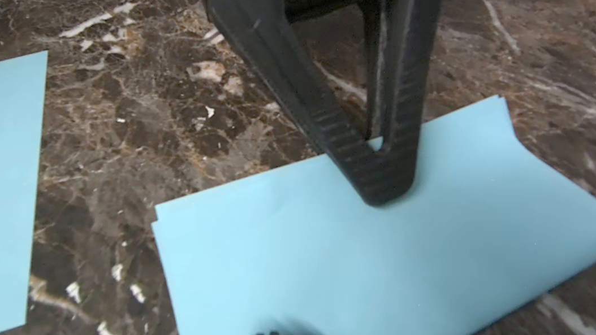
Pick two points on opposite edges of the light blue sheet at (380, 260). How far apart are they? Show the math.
Actual span ≈ 13.2 cm
Edges: (178, 326), (588, 193)
Span in pixels = sqrt((588 - 178)^2 + (326 - 193)^2) = 431 px
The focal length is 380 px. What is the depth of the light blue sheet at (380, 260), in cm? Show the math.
Depth = focal length * actual span / span in pixels = 380 * 13.2 / 431 = 11.6 cm
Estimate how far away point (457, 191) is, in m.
0.123
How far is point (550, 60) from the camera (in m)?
0.161
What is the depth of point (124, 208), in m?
0.130
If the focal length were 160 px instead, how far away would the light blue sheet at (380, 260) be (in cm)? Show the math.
Depth = focal length * actual span / span in pixels = 160 * 13.2 / 431 = 4.9 cm
